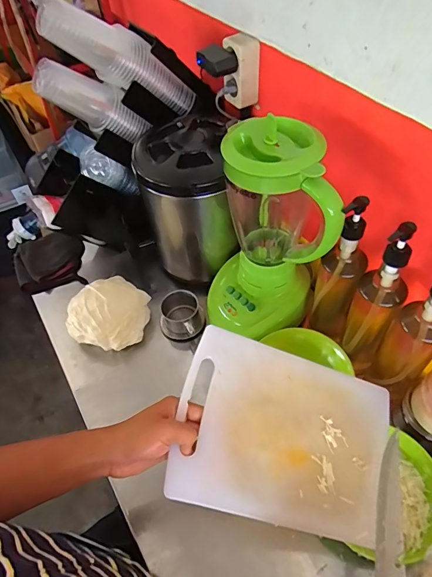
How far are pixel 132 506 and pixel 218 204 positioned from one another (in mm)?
616

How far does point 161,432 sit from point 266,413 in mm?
137

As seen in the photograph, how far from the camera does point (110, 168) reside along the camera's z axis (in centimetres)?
76.6

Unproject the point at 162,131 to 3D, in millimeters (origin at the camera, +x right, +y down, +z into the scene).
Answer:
(-98, -289, 708)

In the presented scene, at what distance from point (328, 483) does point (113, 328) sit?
0.433 m

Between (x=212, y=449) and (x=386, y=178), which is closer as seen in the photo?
(x=212, y=449)

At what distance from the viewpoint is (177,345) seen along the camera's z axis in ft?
2.515

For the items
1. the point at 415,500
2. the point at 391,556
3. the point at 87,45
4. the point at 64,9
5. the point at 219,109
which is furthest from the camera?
the point at 219,109

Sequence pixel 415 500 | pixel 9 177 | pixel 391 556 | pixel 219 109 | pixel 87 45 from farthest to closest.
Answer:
pixel 9 177, pixel 219 109, pixel 87 45, pixel 415 500, pixel 391 556

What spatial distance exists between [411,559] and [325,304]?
0.362 m

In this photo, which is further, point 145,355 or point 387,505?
point 145,355

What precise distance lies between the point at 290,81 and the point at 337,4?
149 mm

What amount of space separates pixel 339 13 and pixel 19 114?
1.192 m

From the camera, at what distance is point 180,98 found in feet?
2.527

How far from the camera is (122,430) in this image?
1.440 ft

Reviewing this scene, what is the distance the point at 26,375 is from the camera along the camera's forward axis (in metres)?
1.520

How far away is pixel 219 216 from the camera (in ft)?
2.511

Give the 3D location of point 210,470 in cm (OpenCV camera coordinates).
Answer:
(-0.7, 21.4, 45.2)

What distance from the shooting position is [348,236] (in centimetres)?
51.9

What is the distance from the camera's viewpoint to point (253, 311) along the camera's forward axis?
69.0 cm

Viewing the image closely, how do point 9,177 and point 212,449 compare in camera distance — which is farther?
point 9,177

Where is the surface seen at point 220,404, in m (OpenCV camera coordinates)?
(0.005, 0.143, 0.476)

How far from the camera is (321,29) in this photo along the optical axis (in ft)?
1.700
